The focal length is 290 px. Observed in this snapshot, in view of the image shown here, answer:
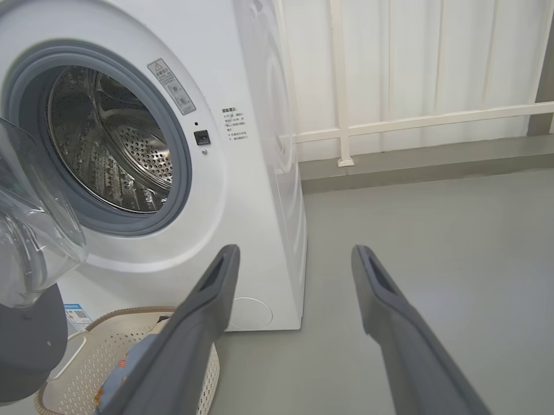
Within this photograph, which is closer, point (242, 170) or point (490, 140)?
point (242, 170)

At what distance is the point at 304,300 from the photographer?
695mm

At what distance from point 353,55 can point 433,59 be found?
0.959 feet

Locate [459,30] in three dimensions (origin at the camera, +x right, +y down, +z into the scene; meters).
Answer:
(0.637, -0.621, 0.967)

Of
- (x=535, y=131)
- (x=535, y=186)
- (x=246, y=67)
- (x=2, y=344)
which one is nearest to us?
(x=2, y=344)

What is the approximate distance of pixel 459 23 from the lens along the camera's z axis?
0.957m

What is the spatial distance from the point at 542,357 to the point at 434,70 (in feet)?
3.190

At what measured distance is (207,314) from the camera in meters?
0.077

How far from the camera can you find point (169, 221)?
52.7 centimetres

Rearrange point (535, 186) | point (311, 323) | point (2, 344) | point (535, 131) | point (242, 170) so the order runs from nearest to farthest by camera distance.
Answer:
point (2, 344)
point (242, 170)
point (311, 323)
point (535, 186)
point (535, 131)

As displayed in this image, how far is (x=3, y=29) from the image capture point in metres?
0.390

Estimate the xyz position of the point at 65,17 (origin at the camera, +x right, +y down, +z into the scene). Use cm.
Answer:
(-28.3, -25.4, 37.6)

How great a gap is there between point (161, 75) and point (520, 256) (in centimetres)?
86.6

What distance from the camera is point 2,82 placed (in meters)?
0.430

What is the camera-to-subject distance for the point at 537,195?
885mm

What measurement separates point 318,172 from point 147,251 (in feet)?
2.625

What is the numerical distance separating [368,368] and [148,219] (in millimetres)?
485

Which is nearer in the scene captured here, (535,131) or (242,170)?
(242,170)

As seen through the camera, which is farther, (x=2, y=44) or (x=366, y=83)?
(x=366, y=83)

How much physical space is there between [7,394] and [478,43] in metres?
1.415

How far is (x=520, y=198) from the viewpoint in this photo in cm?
88.8

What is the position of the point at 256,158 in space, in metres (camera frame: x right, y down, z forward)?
(-0.031, -0.072, 0.422)

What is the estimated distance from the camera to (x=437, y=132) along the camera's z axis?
120.1cm
